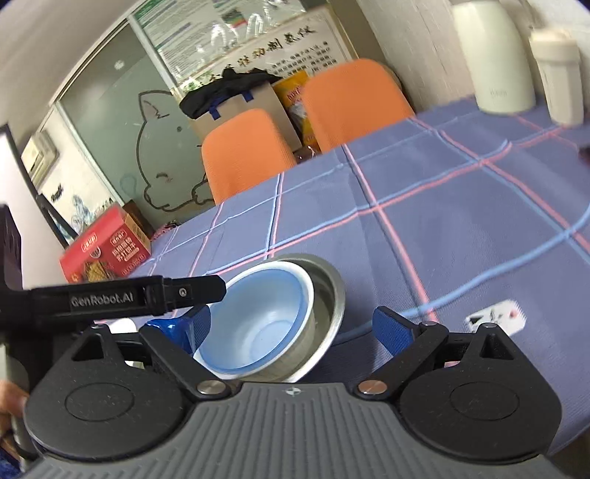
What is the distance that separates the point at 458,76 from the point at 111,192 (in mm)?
2091

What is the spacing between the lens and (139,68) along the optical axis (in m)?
1.162

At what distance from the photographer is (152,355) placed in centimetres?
7.1

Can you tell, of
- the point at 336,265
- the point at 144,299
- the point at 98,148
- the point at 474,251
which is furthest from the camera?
the point at 98,148

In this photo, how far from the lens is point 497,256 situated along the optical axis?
0.597 feet

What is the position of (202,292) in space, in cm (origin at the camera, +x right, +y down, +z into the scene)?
(-6.0, 3.2, 16.7)

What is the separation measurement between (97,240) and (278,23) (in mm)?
1250

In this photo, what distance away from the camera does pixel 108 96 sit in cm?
124.8

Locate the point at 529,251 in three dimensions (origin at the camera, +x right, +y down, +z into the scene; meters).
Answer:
(0.191, 0.008, 0.165)

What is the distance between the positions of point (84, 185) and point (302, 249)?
2.094 meters

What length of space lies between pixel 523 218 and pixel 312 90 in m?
0.884

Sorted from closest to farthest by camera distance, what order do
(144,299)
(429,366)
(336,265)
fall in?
(429,366) → (144,299) → (336,265)

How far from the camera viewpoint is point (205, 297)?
169 mm

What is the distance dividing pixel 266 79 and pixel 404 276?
3.839ft

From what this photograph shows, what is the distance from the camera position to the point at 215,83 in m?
1.131

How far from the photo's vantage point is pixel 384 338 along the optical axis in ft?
0.382

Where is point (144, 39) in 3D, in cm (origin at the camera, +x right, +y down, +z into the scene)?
(-83.7, -112.0, 104.1)

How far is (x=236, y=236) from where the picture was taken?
0.447 meters

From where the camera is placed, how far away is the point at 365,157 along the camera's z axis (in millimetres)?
447

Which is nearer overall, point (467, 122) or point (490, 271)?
point (490, 271)

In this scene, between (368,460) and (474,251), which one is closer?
(368,460)

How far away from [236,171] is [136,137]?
954 millimetres

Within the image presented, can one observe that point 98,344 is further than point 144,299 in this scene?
No
